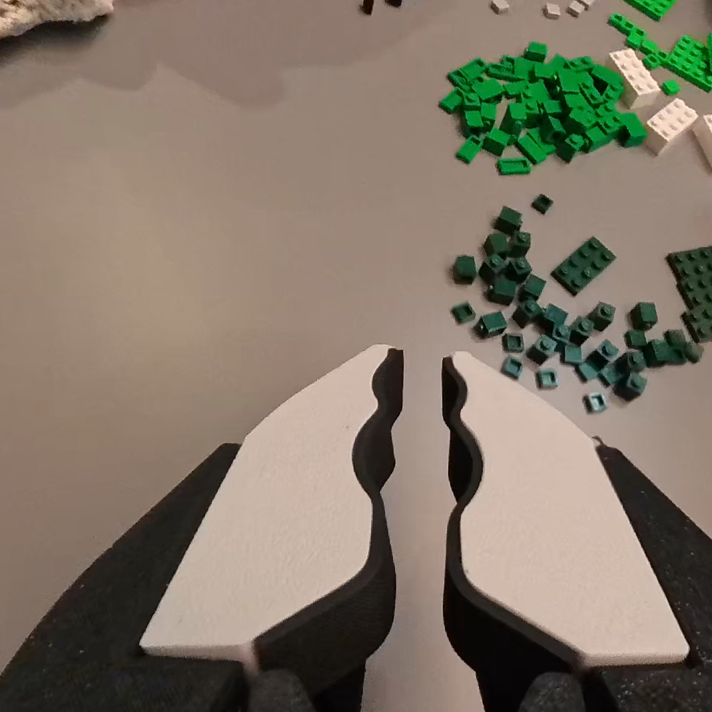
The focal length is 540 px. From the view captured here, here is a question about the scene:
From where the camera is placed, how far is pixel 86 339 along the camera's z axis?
216 millimetres

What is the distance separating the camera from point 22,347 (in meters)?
0.214

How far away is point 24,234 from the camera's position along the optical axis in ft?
0.769

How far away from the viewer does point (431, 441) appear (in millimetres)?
207

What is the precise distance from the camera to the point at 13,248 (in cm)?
23.1

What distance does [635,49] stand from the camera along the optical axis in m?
0.318

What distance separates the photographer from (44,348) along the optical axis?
0.703 ft

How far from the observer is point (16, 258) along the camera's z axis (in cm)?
22.9

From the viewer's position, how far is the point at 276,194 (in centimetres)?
25.2
